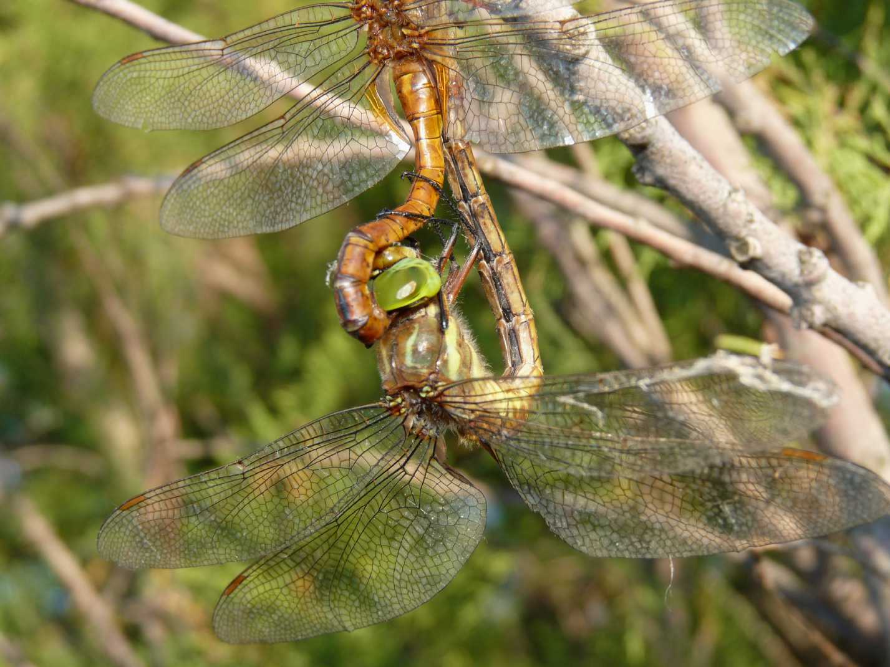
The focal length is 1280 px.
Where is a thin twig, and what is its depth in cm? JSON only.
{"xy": [633, 230], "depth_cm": 12.5}
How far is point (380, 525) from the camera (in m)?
0.126
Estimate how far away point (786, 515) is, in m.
0.109
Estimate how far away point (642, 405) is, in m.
0.110
